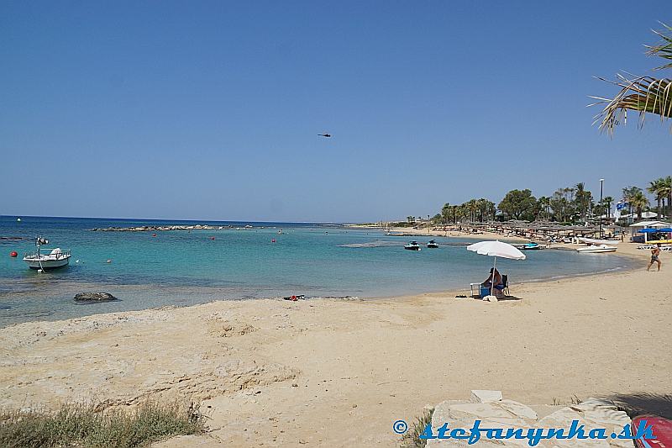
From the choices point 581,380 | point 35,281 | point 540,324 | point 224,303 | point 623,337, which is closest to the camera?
point 581,380

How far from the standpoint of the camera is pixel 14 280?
20.8 meters

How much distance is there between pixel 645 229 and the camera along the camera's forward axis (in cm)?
4881

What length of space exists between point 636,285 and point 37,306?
72.0 ft

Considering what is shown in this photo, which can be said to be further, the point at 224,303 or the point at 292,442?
the point at 224,303

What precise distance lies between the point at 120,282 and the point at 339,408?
1838 cm

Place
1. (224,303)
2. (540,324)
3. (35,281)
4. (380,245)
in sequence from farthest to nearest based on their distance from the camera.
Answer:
(380,245)
(35,281)
(224,303)
(540,324)

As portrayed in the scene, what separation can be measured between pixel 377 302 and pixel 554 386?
9.77 metres

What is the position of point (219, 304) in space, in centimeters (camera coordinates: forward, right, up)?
(1304, -343, -238)

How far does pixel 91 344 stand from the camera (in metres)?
7.99

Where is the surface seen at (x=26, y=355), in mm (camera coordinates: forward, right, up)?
(7301, -5116, -2179)

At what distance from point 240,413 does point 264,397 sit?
60cm

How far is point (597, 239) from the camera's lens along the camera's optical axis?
5200 centimetres

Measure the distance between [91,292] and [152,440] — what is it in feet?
46.6

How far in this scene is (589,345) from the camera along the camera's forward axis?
8047 millimetres

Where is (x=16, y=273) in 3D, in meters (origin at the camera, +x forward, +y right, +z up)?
(23.16, -16.75, -2.60)

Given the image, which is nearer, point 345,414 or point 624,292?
point 345,414

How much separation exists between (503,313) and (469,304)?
1.77m

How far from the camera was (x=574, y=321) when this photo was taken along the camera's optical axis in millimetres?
10391

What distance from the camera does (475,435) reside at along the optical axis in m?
3.43

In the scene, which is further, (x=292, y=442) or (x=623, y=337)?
(x=623, y=337)

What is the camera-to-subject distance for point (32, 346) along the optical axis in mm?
8195

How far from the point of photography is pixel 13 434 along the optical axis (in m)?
3.89
